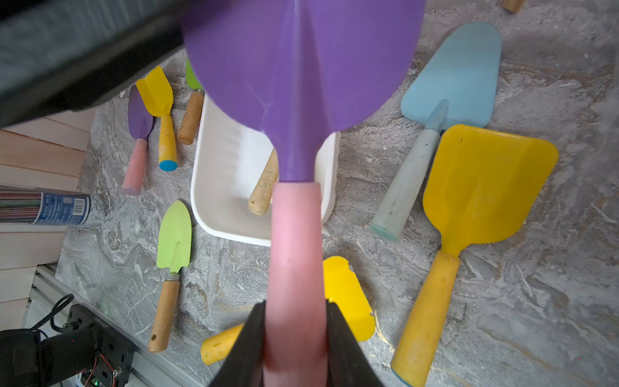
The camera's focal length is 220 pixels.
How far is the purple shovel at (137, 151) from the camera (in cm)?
41.5
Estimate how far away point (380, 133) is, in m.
0.23
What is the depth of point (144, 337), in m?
0.34
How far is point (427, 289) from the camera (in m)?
0.18
